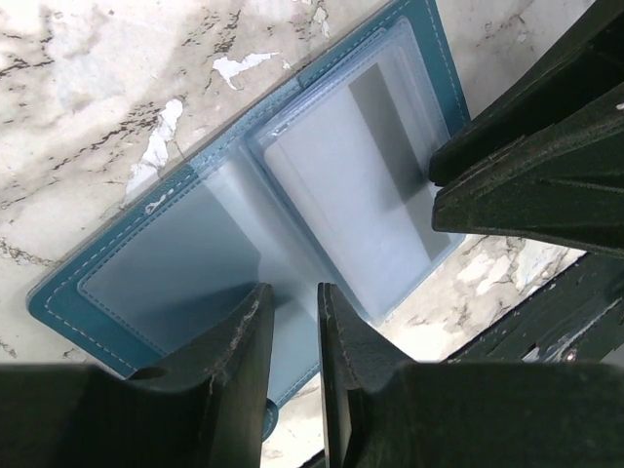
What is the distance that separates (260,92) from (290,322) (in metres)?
0.085

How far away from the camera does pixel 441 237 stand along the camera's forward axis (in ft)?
0.601

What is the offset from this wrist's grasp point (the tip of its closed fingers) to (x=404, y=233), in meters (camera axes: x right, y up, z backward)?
(0.042, 0.021, -0.021)

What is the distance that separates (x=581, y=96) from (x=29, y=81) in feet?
0.500

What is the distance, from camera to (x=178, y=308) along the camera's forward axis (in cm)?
13.7

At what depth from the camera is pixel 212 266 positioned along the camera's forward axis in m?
0.139

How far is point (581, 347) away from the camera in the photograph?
0.315m

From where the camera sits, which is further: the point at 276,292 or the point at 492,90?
the point at 492,90

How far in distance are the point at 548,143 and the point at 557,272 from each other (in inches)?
7.28

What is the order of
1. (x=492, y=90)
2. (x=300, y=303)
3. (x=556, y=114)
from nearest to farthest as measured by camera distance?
1. (x=556, y=114)
2. (x=300, y=303)
3. (x=492, y=90)

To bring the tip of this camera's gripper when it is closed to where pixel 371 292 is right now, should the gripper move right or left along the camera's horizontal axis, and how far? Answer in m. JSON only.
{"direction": "right", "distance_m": 0.029}

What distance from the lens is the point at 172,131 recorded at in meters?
0.122

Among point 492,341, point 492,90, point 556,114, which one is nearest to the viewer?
point 556,114

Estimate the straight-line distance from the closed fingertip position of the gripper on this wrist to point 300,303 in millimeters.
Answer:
15

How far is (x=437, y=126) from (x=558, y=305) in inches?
7.44

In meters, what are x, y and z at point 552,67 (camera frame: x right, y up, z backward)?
(0.072, 0.050, -0.124)

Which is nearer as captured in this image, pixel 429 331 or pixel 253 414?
pixel 253 414

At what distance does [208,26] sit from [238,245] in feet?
0.216

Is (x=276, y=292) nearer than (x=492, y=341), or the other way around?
(x=276, y=292)

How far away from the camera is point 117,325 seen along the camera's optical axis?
127 mm

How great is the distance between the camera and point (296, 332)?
167mm

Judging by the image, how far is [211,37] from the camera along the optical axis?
0.390 ft

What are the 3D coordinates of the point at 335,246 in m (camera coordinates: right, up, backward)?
(0.009, -0.005, -0.155)

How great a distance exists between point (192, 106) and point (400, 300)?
11.4 centimetres

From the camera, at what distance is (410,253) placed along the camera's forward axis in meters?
0.176

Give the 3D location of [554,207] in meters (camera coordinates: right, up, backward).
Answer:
(0.075, 0.008, -0.130)

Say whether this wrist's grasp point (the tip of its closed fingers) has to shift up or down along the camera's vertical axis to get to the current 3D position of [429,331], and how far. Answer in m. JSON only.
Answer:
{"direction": "down", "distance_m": 0.030}
